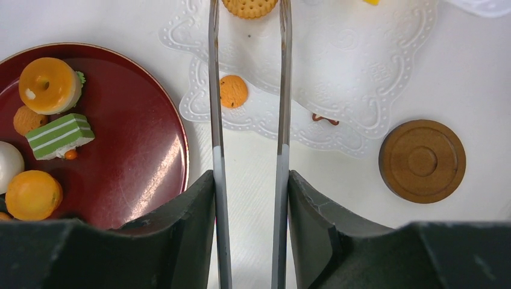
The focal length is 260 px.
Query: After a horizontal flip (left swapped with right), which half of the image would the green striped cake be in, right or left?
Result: Right.
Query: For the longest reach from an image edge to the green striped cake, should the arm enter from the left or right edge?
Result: Right.
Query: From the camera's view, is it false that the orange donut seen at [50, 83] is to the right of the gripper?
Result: Yes.
